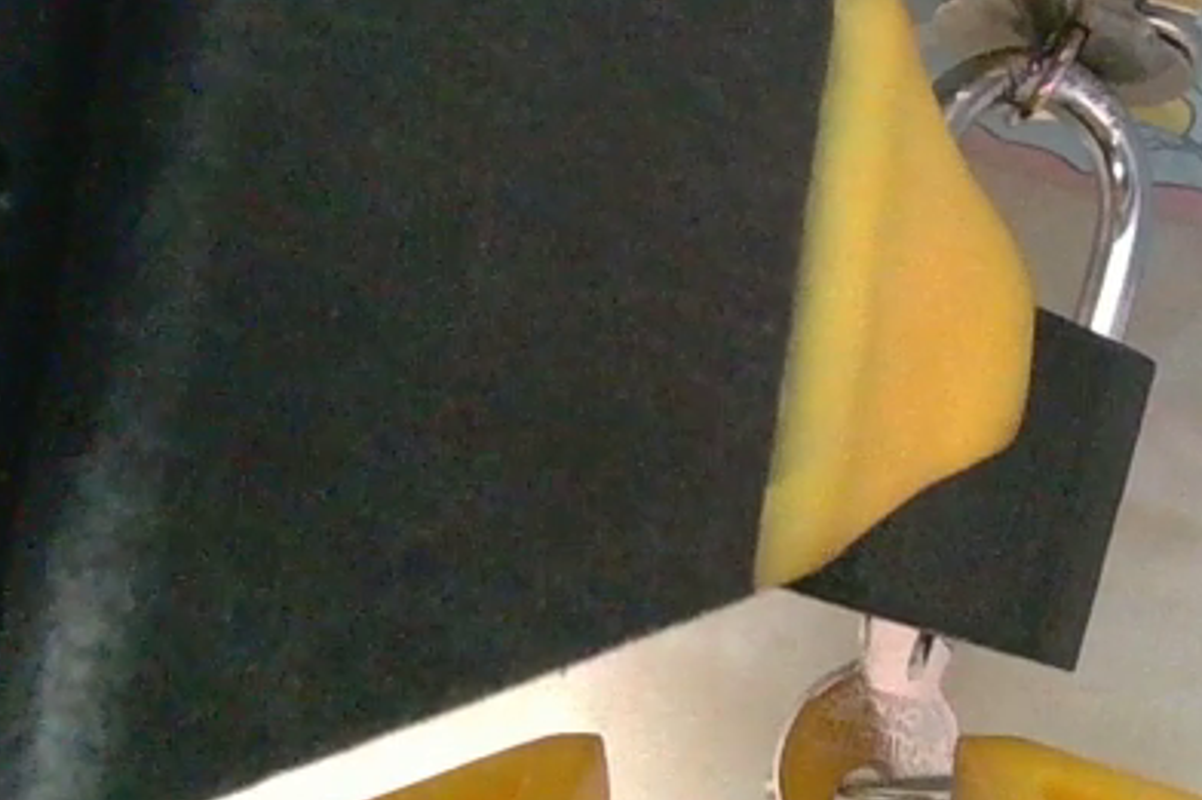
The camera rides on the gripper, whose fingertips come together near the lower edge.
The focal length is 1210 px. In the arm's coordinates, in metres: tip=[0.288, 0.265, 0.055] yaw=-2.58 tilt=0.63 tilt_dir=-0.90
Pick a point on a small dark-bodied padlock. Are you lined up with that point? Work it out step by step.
Small dark-bodied padlock: pixel (1034, 513)
Going straight down, the gripper lands at: (812, 718)
Error right in the image ≈ 0.021 m
Error up in the image ≈ 0.022 m
Image right, in the arm's axes = (cos(yaw), sin(yaw)) = (cos(-2.58), sin(-2.58)) = (-0.846, -0.533)
Image up, in the arm's axes = (-sin(yaw), cos(yaw)) = (0.533, -0.846)
Move = error right · image right + error up · image up = 0.021 · (-0.846, -0.533) + 0.022 · (0.533, -0.846) = (-0.006, -0.030) m
New position = tip + move = (0.288, 0.265) + (-0.006, -0.030) = (0.282, 0.235) m
Distance to move = √((-0.006)² + (-0.030)²) = 0.031 m
Lined up (within 0.02 m)? 0.031 ≥ 0.02, so no
